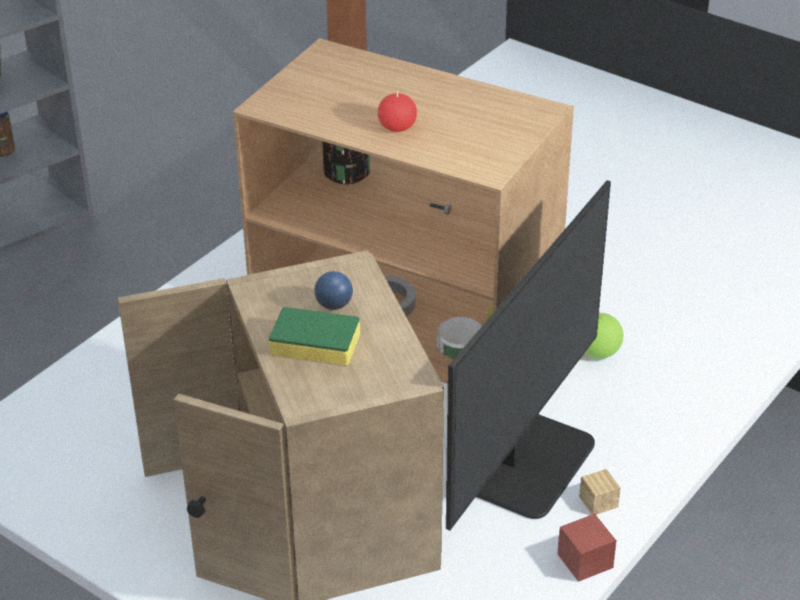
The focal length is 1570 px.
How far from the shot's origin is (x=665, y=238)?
3.062 meters

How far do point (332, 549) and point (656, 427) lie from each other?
0.652 meters

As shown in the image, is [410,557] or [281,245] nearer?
[410,557]

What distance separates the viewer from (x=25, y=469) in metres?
2.574

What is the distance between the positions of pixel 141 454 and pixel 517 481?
60.6 cm

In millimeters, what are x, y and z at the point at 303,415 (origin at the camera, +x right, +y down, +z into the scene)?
(-131, 157, 2133)

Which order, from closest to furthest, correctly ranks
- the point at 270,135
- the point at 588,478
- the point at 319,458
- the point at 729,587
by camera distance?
the point at 319,458
the point at 588,478
the point at 270,135
the point at 729,587

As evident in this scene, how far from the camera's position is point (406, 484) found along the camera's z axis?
2259mm

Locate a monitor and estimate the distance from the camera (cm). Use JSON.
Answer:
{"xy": [524, 377], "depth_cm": 242.7}

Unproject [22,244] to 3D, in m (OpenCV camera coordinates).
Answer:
(-1.003, -0.147, 4.182)

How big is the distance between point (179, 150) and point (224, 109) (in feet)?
0.817

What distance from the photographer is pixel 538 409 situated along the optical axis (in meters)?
2.539

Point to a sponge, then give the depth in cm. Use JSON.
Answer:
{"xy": [314, 335], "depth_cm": 221.7}

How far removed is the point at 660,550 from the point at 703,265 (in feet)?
2.209

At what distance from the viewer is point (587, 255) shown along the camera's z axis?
2.512 m

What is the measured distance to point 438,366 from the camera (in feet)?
9.052

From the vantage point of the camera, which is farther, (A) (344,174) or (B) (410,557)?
(A) (344,174)

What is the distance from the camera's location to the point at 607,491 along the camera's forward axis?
8.073 ft

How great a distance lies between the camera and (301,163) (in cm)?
287.5
